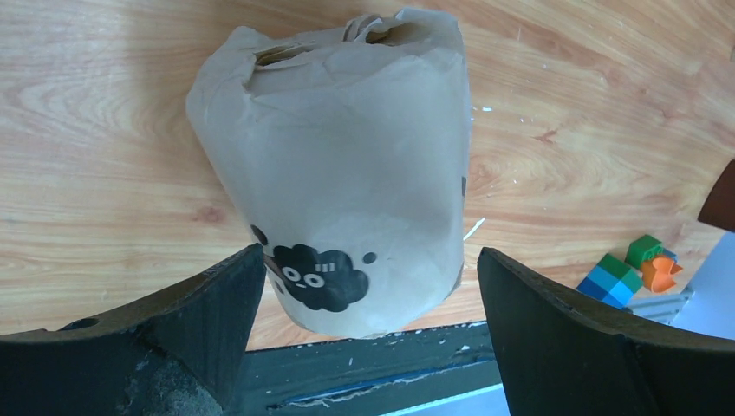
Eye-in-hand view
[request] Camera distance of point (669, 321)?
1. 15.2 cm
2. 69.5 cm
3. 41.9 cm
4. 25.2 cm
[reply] 2. 69.5 cm
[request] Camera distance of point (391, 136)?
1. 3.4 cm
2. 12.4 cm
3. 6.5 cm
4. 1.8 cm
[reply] 2. 12.4 cm
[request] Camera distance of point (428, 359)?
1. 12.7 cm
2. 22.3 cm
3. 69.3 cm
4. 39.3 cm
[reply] 4. 39.3 cm
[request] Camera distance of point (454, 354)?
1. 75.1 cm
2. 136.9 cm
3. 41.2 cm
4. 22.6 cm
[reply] 3. 41.2 cm
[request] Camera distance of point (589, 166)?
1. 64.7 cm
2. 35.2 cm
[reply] 2. 35.2 cm
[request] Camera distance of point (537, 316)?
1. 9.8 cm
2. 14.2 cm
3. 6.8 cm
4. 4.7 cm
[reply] 1. 9.8 cm
